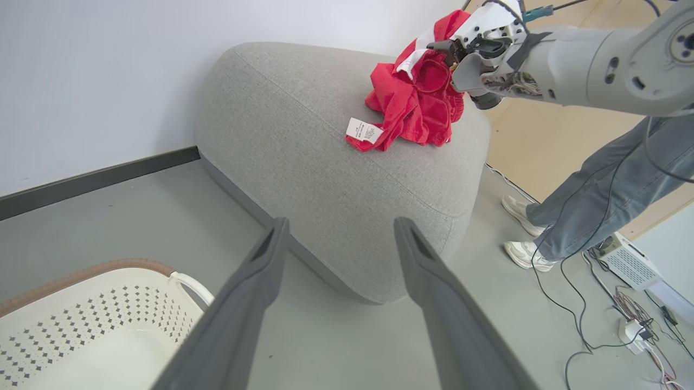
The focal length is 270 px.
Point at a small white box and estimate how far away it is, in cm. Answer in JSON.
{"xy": [629, 266], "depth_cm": 146.3}
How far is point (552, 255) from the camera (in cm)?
99.6
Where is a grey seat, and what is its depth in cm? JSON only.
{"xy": [325, 162], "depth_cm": 41.1}
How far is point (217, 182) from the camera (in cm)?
62.2
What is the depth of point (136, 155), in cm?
52.5
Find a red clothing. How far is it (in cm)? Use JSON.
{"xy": [417, 102], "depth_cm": 38.3}
